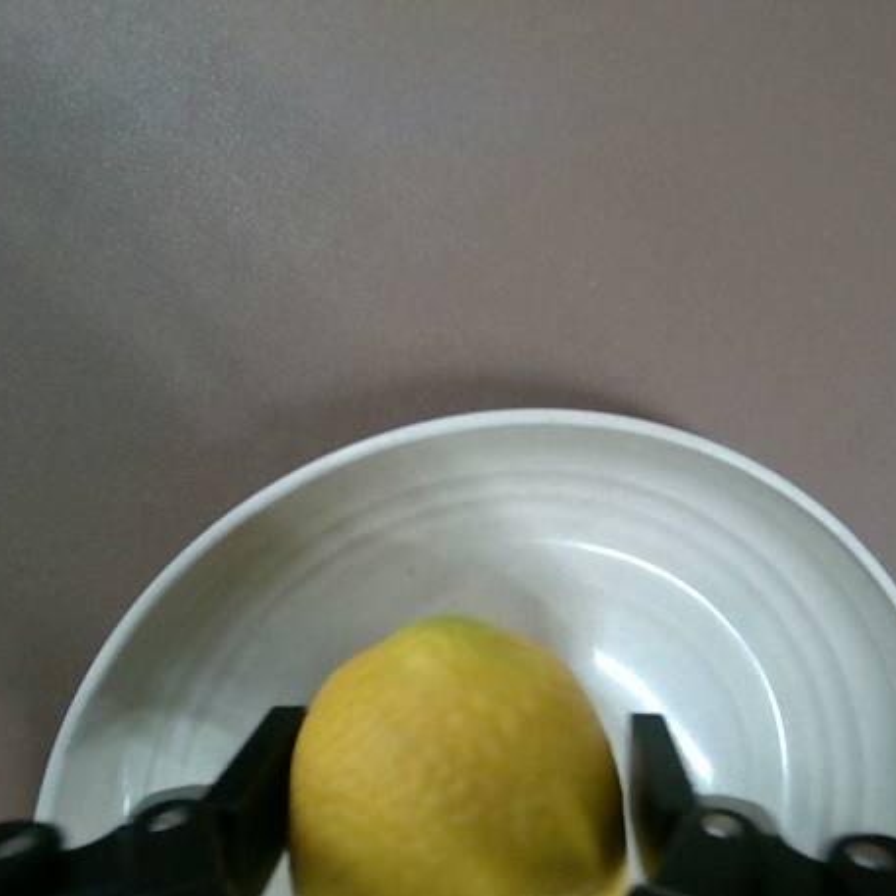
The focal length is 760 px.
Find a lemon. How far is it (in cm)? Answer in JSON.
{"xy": [459, 798], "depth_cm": 11.8}
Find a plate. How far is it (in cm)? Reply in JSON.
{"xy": [702, 597], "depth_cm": 17.5}
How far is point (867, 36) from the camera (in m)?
0.177
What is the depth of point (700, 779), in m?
0.182
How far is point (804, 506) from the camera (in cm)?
15.9
